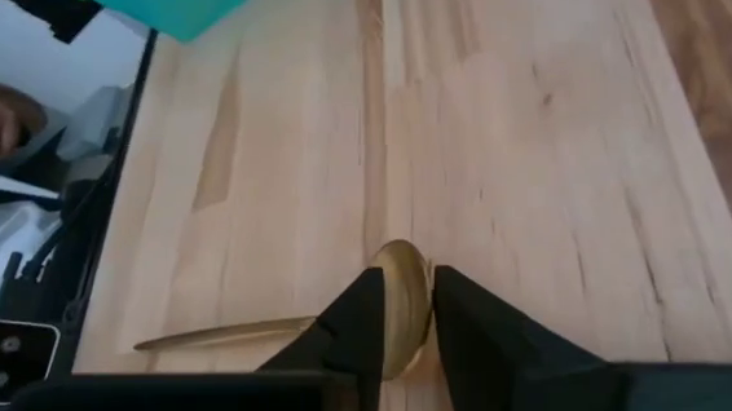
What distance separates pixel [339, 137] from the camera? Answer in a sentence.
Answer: Looking through the camera, pixel [339, 137] is about 6.0 inches away.
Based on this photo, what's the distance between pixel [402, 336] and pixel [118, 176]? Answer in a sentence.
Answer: The segment joining pixel [402, 336] and pixel [118, 176] has a length of 9.7 inches.
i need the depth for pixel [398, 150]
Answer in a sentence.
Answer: By my estimate, pixel [398, 150] is 5.3 inches from the camera.
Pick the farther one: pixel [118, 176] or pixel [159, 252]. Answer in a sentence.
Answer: In terms of distance to the camera, between pixel [118, 176] and pixel [159, 252] the larger belongs to pixel [118, 176].
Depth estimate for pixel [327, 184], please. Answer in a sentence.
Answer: In this image, the depth of pixel [327, 184] is roughly 5.8 inches.
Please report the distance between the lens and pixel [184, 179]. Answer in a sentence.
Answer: The range from the camera to pixel [184, 179] is 8.4 inches.
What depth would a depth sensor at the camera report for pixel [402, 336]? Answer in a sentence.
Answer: The camera is separated from pixel [402, 336] by 3.8 inches.
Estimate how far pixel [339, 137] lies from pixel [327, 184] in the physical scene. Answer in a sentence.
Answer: In the real scene, pixel [327, 184] and pixel [339, 137] are separated by 0.7 inches, point to point.
